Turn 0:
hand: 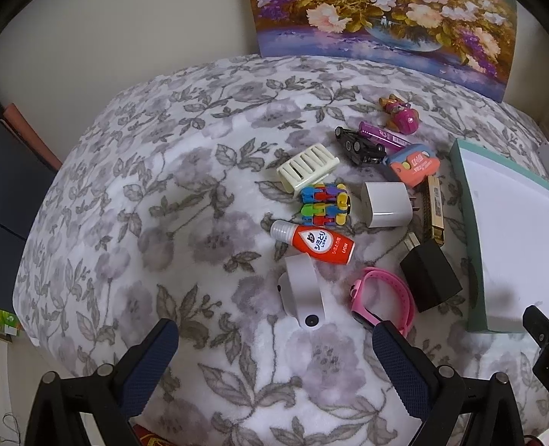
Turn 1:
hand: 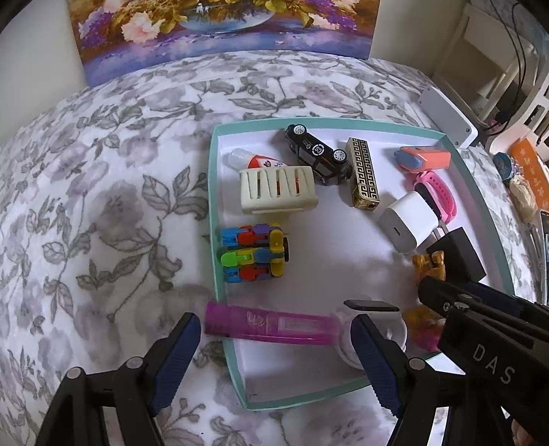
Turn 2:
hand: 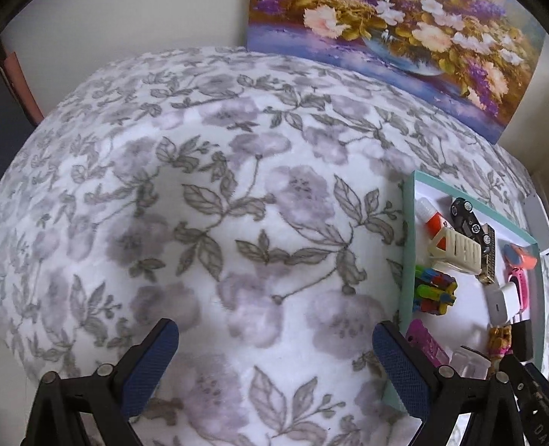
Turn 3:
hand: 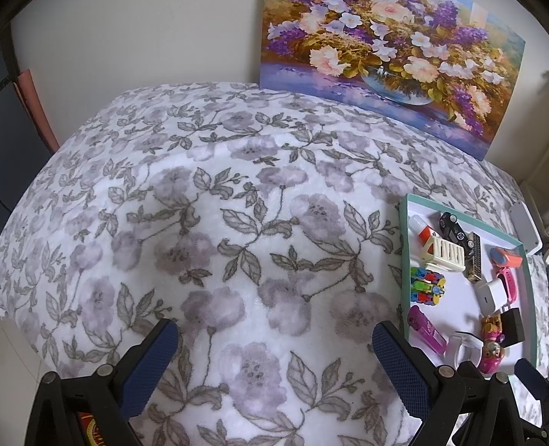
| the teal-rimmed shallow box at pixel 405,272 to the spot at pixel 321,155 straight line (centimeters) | 20.9 |
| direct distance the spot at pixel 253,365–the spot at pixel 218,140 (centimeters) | 33.1 |
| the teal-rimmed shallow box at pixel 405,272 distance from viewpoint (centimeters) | 22.0 |
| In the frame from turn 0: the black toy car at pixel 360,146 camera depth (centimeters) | 21.3 |
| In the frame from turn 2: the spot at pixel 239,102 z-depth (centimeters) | 27.5 |
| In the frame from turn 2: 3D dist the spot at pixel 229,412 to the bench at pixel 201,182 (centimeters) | 20.9 |
